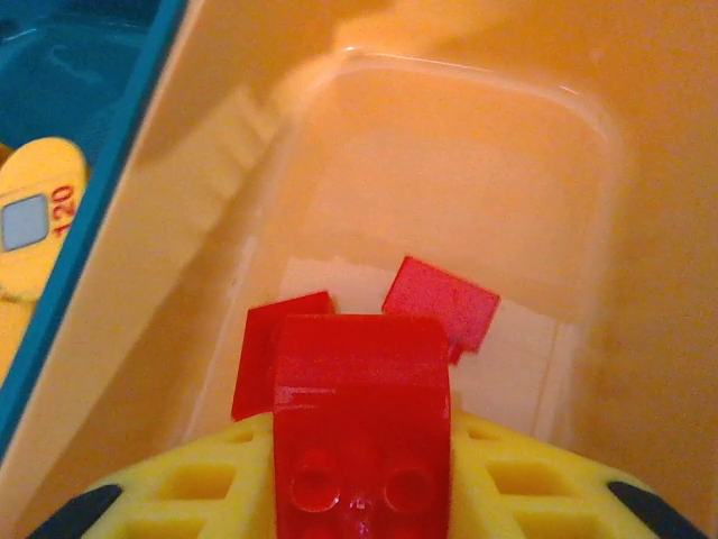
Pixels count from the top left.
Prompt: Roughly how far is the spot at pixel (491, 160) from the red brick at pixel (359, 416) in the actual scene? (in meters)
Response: About 0.132 m

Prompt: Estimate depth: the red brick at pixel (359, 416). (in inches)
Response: About 2.9 in

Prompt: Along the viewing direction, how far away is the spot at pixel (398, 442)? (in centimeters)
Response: About 7.4 cm

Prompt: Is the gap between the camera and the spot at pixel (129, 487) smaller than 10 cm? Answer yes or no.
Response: Yes

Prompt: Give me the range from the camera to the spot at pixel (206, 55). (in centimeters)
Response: About 13.8 cm

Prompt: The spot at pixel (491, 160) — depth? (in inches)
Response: About 6.8 in

